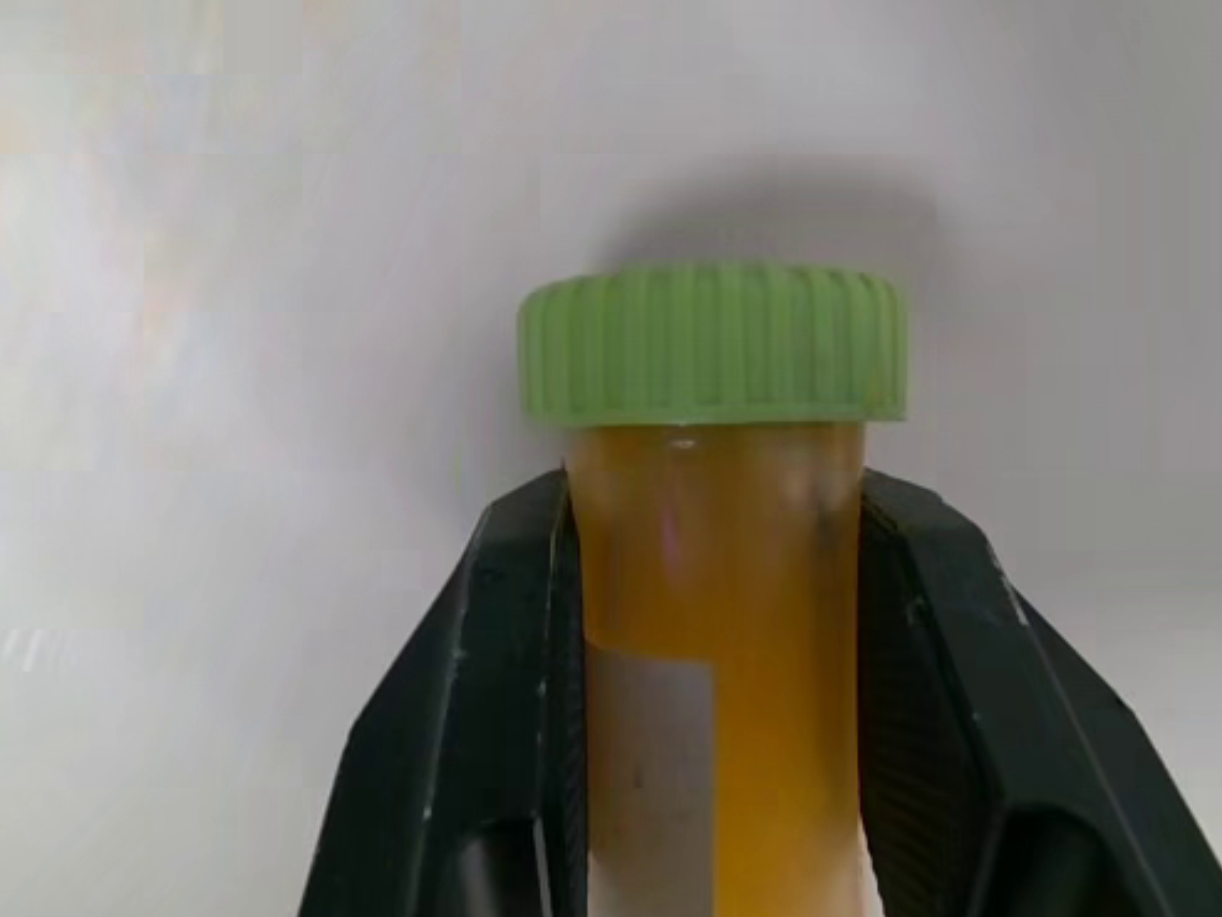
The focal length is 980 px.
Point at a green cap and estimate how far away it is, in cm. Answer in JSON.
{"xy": [715, 343], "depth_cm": 7.5}
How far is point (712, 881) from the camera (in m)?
0.079
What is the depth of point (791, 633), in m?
0.079
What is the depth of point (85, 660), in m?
0.108
